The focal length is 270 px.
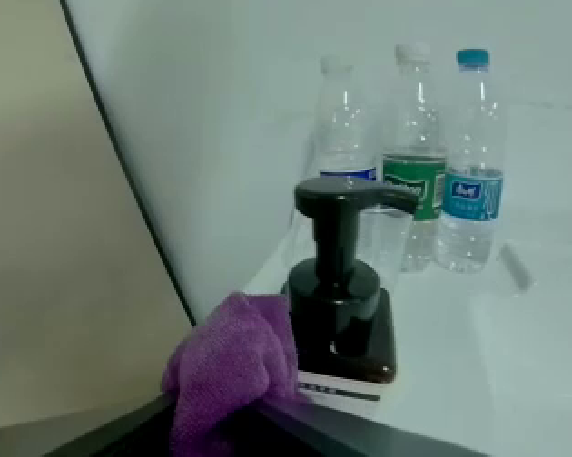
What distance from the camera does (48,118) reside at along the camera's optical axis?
0.36m

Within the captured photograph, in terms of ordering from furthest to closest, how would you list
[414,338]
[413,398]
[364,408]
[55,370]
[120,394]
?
[120,394] > [55,370] > [414,338] > [413,398] > [364,408]

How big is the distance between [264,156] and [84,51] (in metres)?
0.45

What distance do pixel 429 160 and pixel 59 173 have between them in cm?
53.9

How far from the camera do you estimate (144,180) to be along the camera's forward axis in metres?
0.51

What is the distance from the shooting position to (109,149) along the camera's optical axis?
467 mm

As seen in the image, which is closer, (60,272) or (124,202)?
(60,272)

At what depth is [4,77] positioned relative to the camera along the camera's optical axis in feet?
0.96

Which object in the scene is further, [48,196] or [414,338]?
[48,196]

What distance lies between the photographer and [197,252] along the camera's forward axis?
53.4cm

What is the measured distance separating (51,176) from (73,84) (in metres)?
0.20

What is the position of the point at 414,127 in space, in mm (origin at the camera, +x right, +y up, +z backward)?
(127, 98, -264)

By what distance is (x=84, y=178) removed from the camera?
16.35 inches

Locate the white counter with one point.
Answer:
(491, 349)

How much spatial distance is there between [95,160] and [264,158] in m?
0.32

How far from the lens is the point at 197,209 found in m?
0.49

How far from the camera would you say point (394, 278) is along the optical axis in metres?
0.30

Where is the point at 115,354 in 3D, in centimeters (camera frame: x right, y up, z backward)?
(-31.5, -23.7, -41.4)

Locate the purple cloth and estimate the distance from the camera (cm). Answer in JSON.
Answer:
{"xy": [224, 387], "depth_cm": 8.0}
